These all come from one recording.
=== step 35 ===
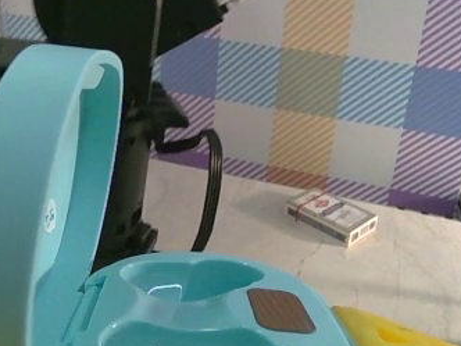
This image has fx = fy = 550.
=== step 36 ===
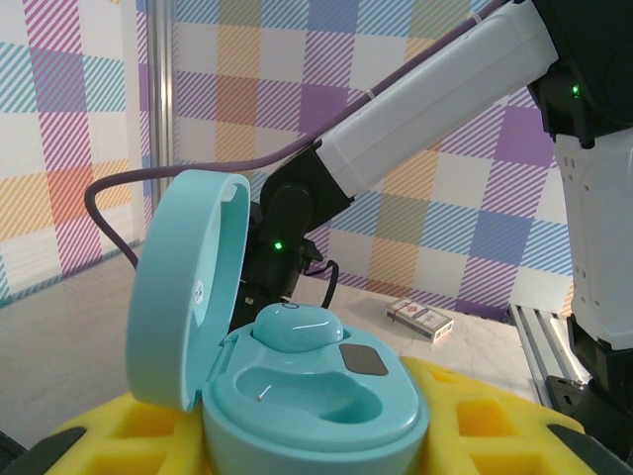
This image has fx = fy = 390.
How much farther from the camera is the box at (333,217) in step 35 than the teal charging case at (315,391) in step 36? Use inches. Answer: 21.5 inches.
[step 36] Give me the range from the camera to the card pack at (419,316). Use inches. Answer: 23.4 inches.
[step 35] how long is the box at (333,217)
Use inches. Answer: 3.7 inches.
